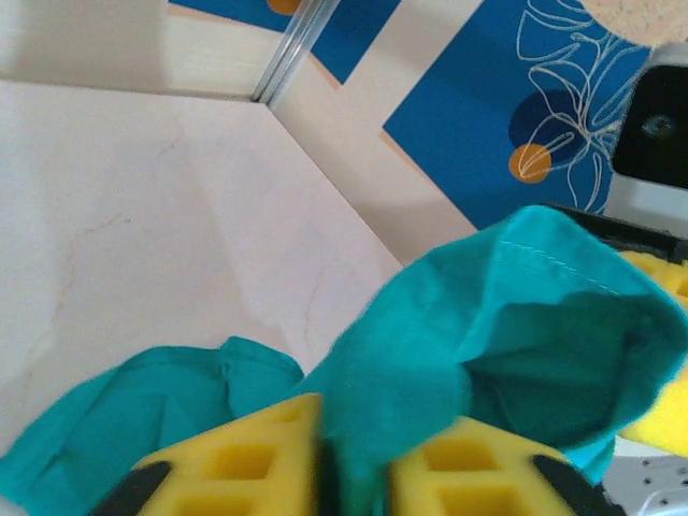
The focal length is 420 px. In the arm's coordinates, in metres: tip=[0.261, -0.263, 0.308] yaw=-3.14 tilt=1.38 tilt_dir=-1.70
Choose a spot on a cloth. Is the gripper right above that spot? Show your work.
Cloth: at (516, 323)
Going straight down, the gripper lands at: (351, 414)
Error right in the picture ≈ 0.032 m
Error up in the picture ≈ 0.022 m
Picture right, in the arm's axes = (cos(yaw), sin(yaw)) = (cos(-3.14), sin(-3.14)) = (-1.000, -0.002)
Picture up, in the arm's axes = (-sin(yaw), cos(yaw)) = (0.002, -1.000)
Move = error right · picture right + error up · picture up = 0.032 · (-1.000, -0.002) + 0.022 · (0.002, -1.000) = (-0.032, -0.022) m
Target = tip + move = (0.261, -0.263) + (-0.032, -0.022) = (0.229, -0.285) m
Length of the move = √((-0.032)² + (-0.022)²) = 0.039 m
Lined up (within 0.02 m)? 0.039 ≥ 0.02, so no
